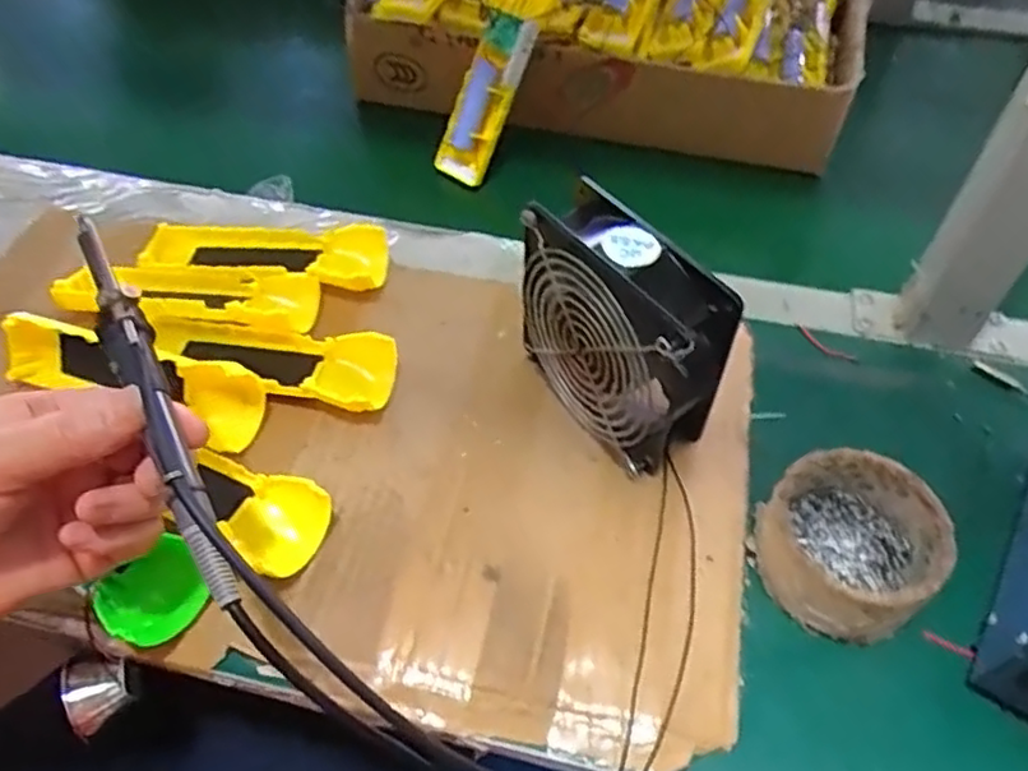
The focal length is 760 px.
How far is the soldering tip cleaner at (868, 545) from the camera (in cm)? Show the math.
Edge pixels: (753, 545), (957, 545)
Physical span ≈ 10.4 cm
Apparent span = 957 - 753 = 204 px
Depth = focal length · physical span / apparent span = 760 · 10.4 / 204 = 38.7 cm
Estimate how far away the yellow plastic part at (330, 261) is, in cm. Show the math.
Edge pixels: (137, 256), (388, 256)
Physical span ≈ 17.5 cm
Apparent span = 388 - 137 = 251 px
Depth = focal length · physical span / apparent span = 760 · 17.5 / 251 = 53.0 cm
